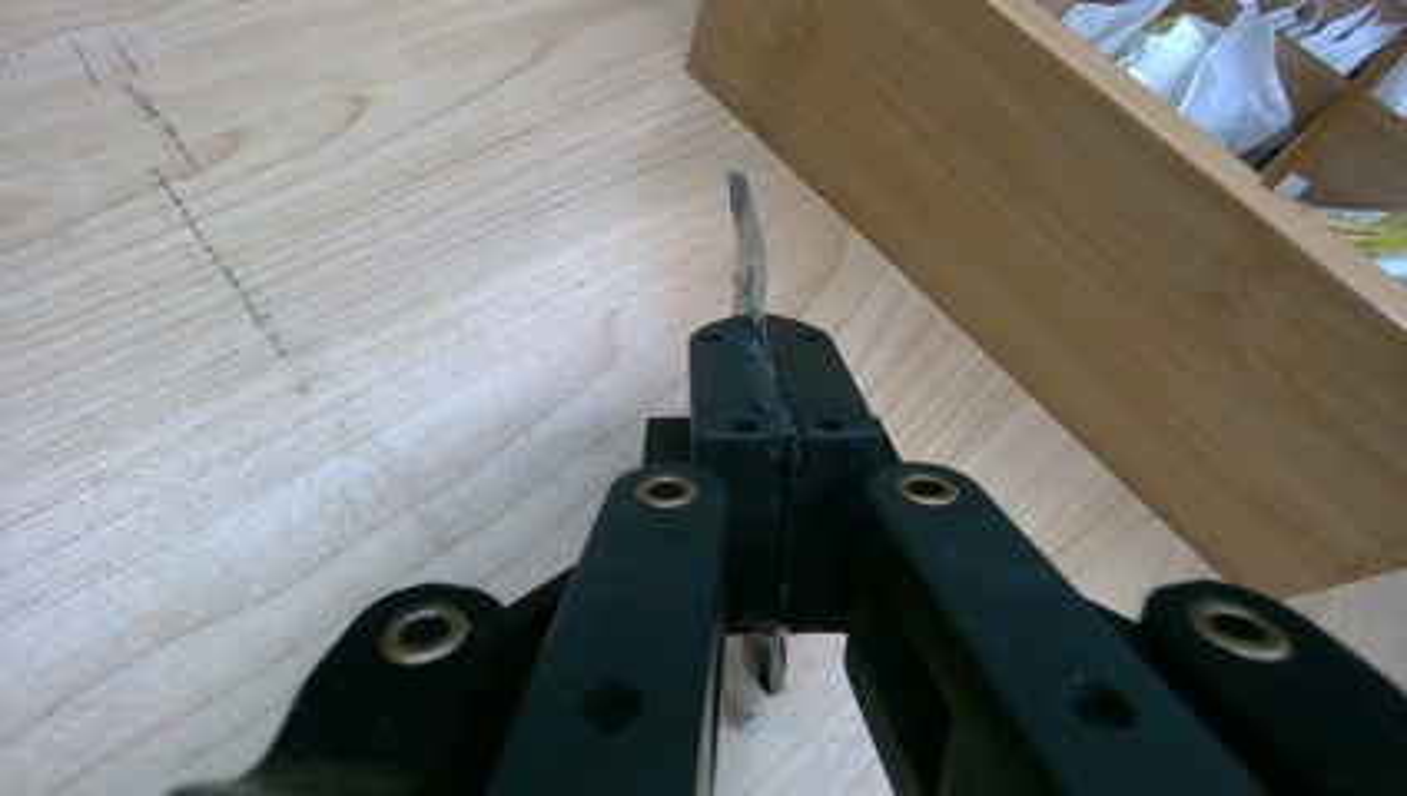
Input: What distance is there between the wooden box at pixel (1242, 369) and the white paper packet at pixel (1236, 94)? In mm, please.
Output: 79
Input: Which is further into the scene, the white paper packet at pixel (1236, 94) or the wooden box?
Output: white paper packet
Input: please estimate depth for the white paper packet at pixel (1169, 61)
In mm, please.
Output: 180
